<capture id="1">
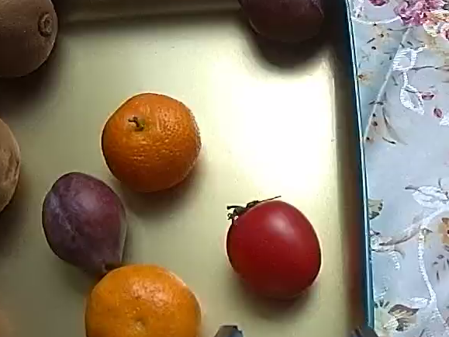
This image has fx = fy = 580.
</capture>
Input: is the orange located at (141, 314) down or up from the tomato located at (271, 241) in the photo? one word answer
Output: down
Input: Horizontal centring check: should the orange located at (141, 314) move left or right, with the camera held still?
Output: right
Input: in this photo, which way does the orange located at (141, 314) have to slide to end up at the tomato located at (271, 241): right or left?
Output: right
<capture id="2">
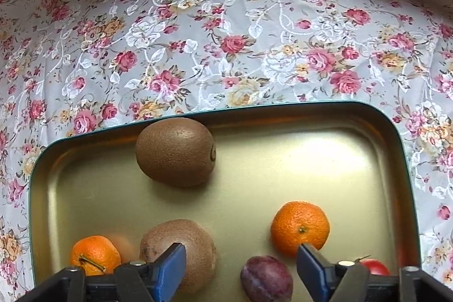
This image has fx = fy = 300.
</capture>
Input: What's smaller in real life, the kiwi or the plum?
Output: the plum
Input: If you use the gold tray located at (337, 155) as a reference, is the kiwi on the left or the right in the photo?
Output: left
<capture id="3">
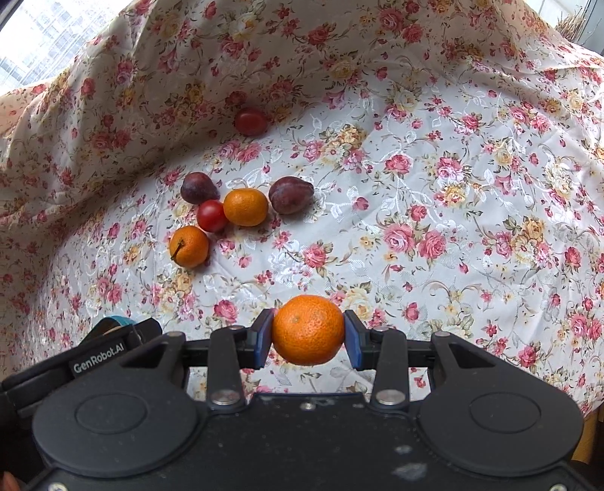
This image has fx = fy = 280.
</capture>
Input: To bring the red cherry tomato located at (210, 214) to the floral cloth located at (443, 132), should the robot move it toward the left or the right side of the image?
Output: right
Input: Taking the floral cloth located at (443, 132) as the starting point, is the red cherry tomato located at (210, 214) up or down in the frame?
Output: down
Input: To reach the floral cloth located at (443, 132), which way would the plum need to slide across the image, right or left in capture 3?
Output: right
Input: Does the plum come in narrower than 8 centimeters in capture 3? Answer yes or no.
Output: yes
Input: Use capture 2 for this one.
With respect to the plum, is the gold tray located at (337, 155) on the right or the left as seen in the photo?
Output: right
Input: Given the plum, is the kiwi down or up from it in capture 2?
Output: up
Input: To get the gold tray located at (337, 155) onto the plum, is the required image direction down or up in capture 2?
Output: down
